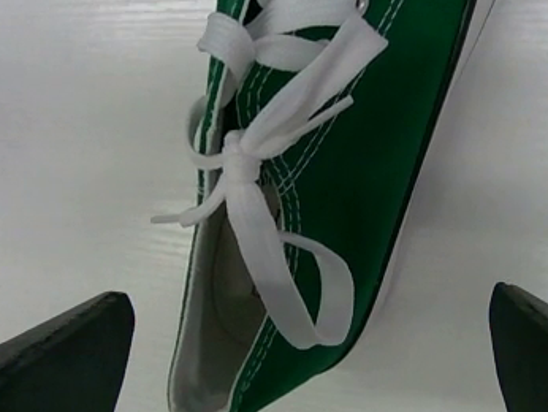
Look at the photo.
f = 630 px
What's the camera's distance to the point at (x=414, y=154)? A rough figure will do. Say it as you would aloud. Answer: One hundred ninety-eight millimetres.
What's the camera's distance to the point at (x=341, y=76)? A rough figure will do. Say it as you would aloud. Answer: One hundred fifty millimetres.
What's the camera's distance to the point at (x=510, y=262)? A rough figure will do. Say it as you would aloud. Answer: Two hundred twenty-three millimetres.
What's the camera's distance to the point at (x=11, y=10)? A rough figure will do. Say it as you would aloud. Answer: Two hundred sixty-eight millimetres.
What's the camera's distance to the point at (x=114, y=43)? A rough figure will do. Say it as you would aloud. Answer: Two hundred fifty-six millimetres.
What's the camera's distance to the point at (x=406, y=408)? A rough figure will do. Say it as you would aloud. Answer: Two hundred fifty millimetres.
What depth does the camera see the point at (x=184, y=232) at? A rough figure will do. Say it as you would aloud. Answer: Two hundred sixty-five millimetres.
